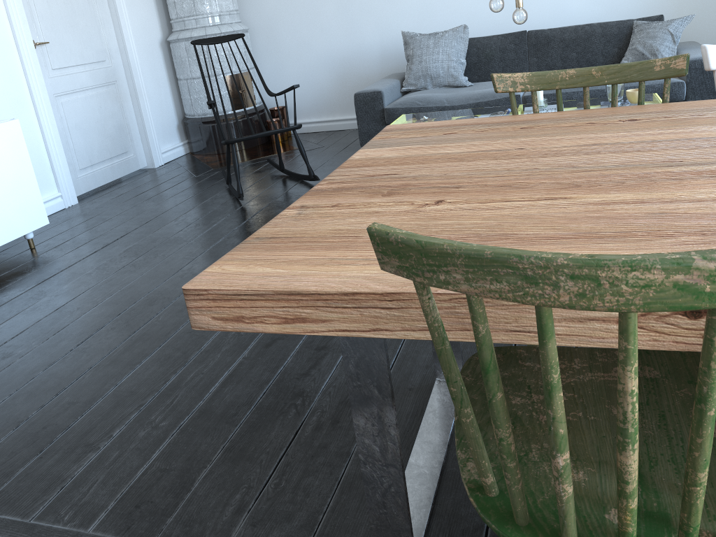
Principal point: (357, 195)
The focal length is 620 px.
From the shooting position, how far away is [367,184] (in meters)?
1.18

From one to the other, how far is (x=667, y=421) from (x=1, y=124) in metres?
3.42

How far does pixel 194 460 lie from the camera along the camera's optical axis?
61.8 inches

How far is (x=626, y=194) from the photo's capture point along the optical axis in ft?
3.02

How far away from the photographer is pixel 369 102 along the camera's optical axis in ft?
14.5

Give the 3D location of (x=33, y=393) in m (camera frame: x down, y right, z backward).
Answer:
(0.64, -1.05, -1.99)

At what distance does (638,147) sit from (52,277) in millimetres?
2802

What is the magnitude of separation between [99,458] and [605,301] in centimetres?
156

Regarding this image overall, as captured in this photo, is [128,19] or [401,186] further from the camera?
[128,19]

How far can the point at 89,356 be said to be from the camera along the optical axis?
85.9 inches

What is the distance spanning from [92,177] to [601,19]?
4.12m

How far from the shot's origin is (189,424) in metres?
1.72

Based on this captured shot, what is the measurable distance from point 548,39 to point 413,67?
1.03 m

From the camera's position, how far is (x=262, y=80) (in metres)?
4.29

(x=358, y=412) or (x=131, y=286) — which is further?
(x=131, y=286)

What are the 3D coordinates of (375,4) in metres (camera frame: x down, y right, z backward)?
(-1.65, 0.15, -5.33)

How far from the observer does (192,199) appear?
4078 mm

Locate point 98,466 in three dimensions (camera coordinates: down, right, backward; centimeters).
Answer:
(70, -67, -160)

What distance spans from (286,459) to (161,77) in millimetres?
4535

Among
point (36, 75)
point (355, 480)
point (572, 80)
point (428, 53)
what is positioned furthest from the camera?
point (428, 53)

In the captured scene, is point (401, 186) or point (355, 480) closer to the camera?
point (401, 186)

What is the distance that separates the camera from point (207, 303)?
793mm

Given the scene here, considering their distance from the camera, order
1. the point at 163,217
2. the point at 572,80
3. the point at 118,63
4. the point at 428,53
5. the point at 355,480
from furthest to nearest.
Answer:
the point at 118,63 > the point at 428,53 > the point at 163,217 > the point at 572,80 > the point at 355,480
